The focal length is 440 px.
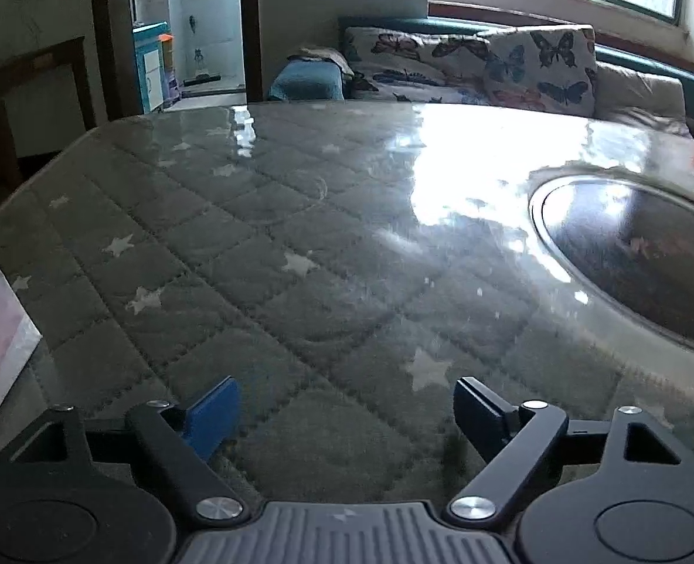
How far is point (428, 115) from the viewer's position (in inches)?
19.33

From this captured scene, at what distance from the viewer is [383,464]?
0.149m

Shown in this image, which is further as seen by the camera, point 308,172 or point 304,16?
point 304,16

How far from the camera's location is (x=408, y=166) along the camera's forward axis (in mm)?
363

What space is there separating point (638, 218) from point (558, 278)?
150mm

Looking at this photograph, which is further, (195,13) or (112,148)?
(195,13)

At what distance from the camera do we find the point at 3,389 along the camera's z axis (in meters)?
0.156

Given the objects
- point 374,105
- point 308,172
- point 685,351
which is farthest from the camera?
point 374,105

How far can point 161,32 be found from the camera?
2.677 metres

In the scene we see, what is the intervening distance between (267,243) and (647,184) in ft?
1.272

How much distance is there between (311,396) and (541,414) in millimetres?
101

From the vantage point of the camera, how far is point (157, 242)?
0.268 metres

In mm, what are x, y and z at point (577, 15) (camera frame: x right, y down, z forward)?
(1425, -1647, 2055)

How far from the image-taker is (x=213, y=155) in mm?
391

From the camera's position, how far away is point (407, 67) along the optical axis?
1.590 m

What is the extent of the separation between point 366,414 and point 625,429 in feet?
0.348

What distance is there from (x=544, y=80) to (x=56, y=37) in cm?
241.2

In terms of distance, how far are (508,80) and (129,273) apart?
179.1cm

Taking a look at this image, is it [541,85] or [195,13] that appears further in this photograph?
[195,13]

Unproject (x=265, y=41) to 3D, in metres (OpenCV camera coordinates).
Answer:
(-0.377, -1.108, 1.771)

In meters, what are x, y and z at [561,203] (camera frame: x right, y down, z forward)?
(0.175, -0.064, 0.323)

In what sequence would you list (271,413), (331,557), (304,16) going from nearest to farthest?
(331,557)
(271,413)
(304,16)

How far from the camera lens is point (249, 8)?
66.06 inches
